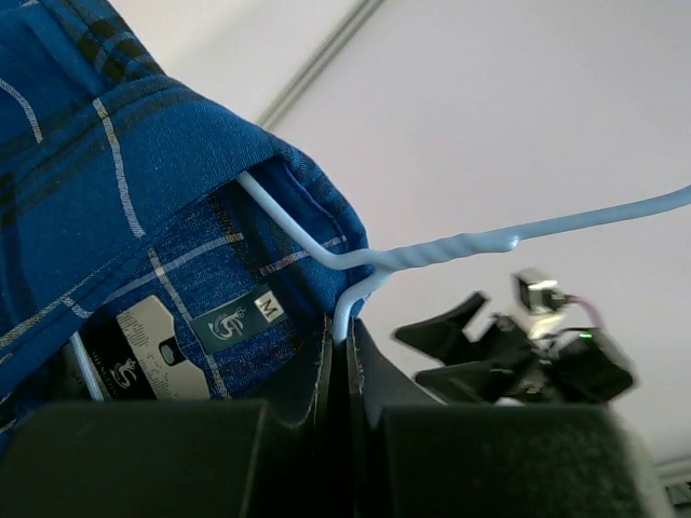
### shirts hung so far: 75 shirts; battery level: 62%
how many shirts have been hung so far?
75 shirts

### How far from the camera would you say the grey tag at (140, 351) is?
14.6 centimetres

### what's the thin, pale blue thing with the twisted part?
it's a clothes hanger.

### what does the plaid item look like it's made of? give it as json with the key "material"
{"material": "woven fabric"}

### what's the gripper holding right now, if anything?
a light blue hanger

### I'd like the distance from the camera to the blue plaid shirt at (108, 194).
13.2 centimetres

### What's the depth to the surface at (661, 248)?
68.1 centimetres

